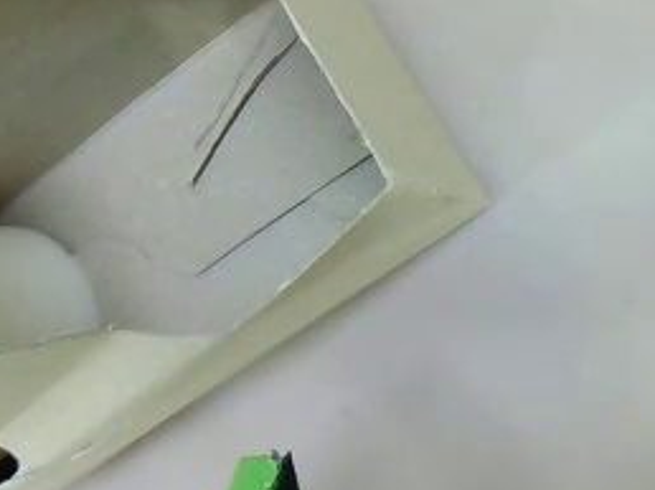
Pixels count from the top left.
Measured point to point, the spot at (597,59) and the carrier at (138,95) are 134 mm apart.
As the crow flies, the spot at (265,404) to the spot at (633,133) is 124 mm.
The camera is separated from the carrier at (138,95) by 271 mm.
The spot at (135,145) lies at a distance from the spot at (595,13) of about 138 mm.
From the spot at (521,69) to the spot at (425,394) it is 90 mm.
Seen from the camera, the spot at (135,145) lies at a depth of 273 mm.
In camera coordinates, the spot at (265,404) has a depth of 256 mm.
The spot at (597,59) is at a depth of 229 mm.
